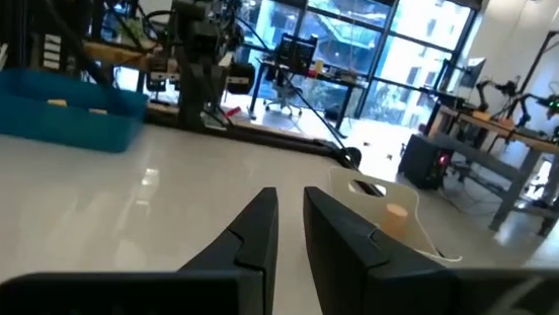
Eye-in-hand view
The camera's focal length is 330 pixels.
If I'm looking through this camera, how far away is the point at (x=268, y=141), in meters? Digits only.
0.78

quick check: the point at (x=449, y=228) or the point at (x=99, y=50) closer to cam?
point at (x=99, y=50)

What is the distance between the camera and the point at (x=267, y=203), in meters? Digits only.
0.09

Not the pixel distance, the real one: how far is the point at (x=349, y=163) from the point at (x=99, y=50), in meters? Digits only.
1.43

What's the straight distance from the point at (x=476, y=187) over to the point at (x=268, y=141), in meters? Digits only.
3.25

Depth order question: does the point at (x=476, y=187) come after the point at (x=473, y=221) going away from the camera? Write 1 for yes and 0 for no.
1

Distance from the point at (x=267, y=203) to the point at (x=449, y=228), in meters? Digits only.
2.88

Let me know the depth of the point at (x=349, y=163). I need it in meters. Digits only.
0.78

